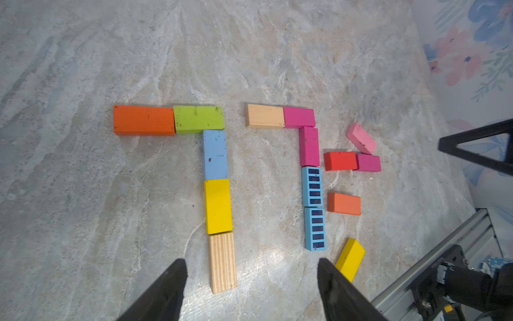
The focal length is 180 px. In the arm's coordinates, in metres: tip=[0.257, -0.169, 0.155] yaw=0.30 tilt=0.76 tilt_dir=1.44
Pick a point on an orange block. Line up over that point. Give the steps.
Orange block: pixel (143, 120)
Spot straight below the gripper: (212, 231)
Gap right in the picture ≈ -0.084 m
Gap up in the picture ≈ 0.117 m
Picture right, in the arm's axes = (cos(yaw), sin(yaw)) = (cos(0.30), sin(0.30)) = (0.955, 0.296)
Picture up, in the arm's axes = (-sin(yaw), cos(yaw)) = (-0.296, 0.955)
Move = gap right · picture right + gap up · picture up = -0.084 · (0.955, 0.296) + 0.117 · (-0.296, 0.955) = (-0.115, 0.087) m
Target = tip + move = (0.257, -0.169) + (-0.115, 0.087) = (0.142, -0.082) m
Distance to move = √((-0.115)² + 0.087²) = 0.144 m
Already lined up (within 0.02 m)? 0.144 ≥ 0.02, so no
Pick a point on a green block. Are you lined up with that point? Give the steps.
Green block: pixel (198, 118)
Spot straight below the gripper: (212, 231)
Gap right in the picture ≈ -0.024 m
Gap up in the picture ≈ 0.129 m
Picture right, in the arm's axes = (cos(yaw), sin(yaw)) = (cos(0.30), sin(0.30)) = (0.955, 0.296)
Picture up, in the arm's axes = (-sin(yaw), cos(yaw)) = (-0.296, 0.955)
Move = gap right · picture right + gap up · picture up = -0.024 · (0.955, 0.296) + 0.129 · (-0.296, 0.955) = (-0.061, 0.116) m
Target = tip + move = (0.257, -0.169) + (-0.061, 0.116) = (0.196, -0.053) m
Distance to move = √((-0.061)² + 0.116²) = 0.131 m
Lined up (within 0.02 m)? 0.131 ≥ 0.02, so no
